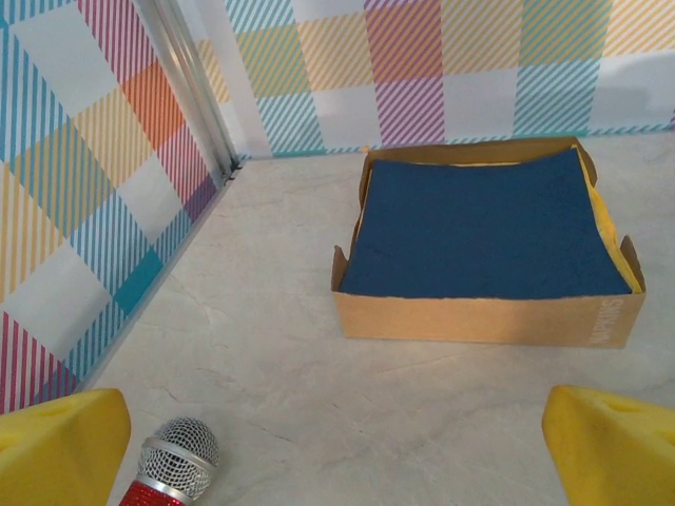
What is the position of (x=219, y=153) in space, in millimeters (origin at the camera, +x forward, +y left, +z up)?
(652, 176, 159)

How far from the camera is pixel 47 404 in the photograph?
0.082 meters

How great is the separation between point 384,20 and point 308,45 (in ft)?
0.333

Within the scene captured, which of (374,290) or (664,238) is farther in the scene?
(664,238)

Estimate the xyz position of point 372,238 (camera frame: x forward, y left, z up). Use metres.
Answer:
(0.383, -0.038, 0.014)

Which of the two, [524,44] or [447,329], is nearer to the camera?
[447,329]

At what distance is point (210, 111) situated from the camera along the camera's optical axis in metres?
0.611

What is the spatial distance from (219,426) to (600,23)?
55.2cm

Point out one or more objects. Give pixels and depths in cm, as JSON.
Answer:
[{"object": "red microphone", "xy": [174, 475], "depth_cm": 24.4}]

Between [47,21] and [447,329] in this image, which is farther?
[47,21]

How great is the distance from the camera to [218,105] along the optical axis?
24.33 inches

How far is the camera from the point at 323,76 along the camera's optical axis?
1.813 ft

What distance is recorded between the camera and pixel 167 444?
0.822 feet

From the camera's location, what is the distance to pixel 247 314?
0.389 metres

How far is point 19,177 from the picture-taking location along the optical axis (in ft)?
1.218

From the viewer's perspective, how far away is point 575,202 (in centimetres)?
35.8

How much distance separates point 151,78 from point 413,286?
0.440 metres

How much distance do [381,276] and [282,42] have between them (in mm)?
366
